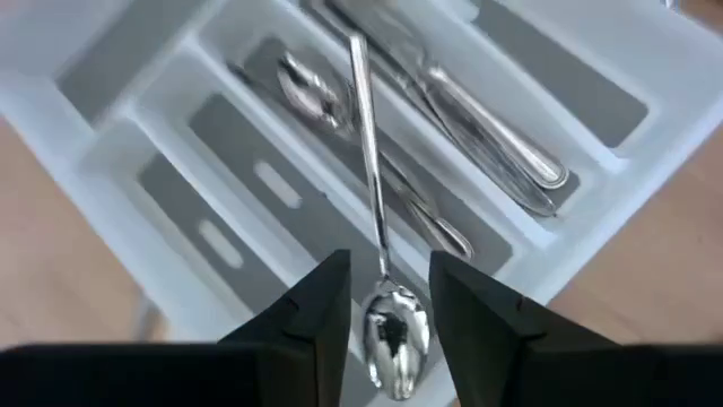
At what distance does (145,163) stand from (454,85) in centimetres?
23.2

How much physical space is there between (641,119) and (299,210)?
0.223m

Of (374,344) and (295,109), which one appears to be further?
(295,109)

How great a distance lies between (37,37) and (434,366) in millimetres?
371

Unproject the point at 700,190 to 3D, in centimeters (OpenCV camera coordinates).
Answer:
(20.3, -0.7, 21.6)

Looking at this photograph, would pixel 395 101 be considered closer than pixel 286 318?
No

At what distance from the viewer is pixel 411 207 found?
0.789 ft

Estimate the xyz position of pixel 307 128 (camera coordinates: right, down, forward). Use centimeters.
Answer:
(-3.7, -5.3, 25.9)

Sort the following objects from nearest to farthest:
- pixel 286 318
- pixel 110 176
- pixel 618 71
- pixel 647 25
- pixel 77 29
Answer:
pixel 286 318 < pixel 647 25 < pixel 618 71 < pixel 110 176 < pixel 77 29

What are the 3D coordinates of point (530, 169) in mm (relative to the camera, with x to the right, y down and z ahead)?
(106, -21, 228)

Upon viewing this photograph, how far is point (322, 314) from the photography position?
64 millimetres

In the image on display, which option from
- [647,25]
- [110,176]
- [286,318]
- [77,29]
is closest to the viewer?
[286,318]

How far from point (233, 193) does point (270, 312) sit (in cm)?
21.1

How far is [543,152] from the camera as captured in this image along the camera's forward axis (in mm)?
227

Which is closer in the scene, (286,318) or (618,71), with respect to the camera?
(286,318)

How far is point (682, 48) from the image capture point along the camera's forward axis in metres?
0.192

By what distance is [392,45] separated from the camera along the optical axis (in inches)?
9.79

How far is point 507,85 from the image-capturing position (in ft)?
0.764

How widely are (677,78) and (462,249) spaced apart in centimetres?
15.2

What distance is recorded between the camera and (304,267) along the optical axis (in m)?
0.247

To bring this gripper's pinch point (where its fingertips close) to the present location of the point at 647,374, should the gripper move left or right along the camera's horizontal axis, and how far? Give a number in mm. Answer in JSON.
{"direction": "right", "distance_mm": 19}

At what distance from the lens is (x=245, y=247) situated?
0.255 meters

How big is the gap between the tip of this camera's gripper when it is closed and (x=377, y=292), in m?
0.110

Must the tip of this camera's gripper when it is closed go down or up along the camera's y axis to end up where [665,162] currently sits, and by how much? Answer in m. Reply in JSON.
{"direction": "up", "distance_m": 0.039}

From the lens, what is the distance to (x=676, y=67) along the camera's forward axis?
0.656ft

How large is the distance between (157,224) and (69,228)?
0.085 meters

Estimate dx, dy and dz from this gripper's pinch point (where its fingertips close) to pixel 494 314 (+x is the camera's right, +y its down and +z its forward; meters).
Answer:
(0.015, 0.003, -0.040)
